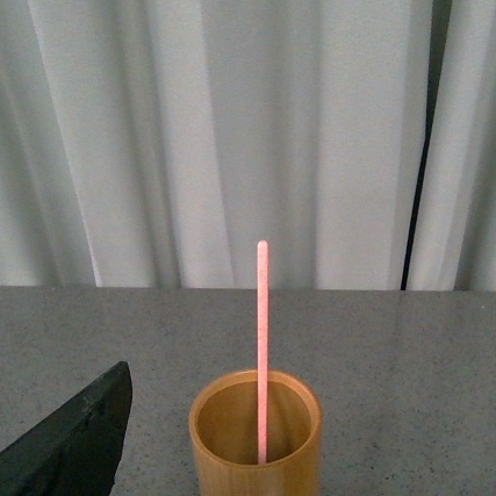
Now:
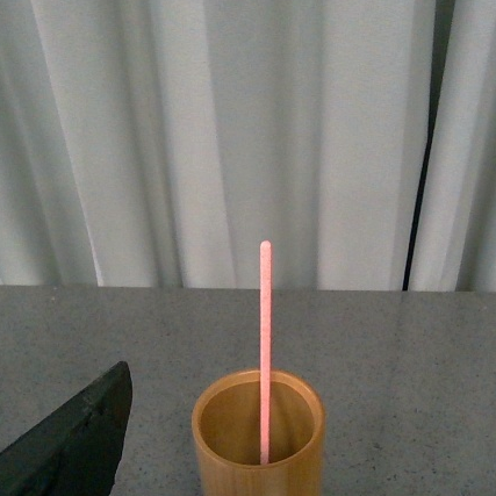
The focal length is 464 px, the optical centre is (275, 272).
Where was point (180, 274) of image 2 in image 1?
[179, 274]
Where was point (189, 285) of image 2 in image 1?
[188, 285]
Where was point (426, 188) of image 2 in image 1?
[424, 188]
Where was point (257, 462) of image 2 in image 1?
[254, 462]
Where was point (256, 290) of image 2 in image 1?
[253, 290]
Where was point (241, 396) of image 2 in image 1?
[238, 396]
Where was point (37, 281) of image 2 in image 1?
[35, 282]
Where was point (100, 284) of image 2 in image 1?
[98, 284]
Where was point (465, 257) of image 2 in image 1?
[463, 256]
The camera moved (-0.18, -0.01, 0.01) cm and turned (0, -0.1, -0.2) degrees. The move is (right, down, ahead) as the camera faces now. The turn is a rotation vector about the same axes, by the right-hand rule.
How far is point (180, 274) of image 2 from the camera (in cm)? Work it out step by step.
Same point in image 1: (179, 274)
Lens distortion: small
With the camera's turn undone = (179, 274) rotated by (0, 0.1, 0.2) degrees = (180, 274)
Shift in x = 180 - 180 = 0 px, too small to triangulate
Depth by eye ≈ 70.4 cm
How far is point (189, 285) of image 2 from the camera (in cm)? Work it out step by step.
Same point in image 1: (188, 285)
Lens distortion: small
With the camera's turn undone = (188, 285) rotated by (0, 0.1, 0.2) degrees = (189, 285)
Shift in x = 189 - 189 = 0 px, too small to triangulate
Depth by eye ≈ 67.2 cm
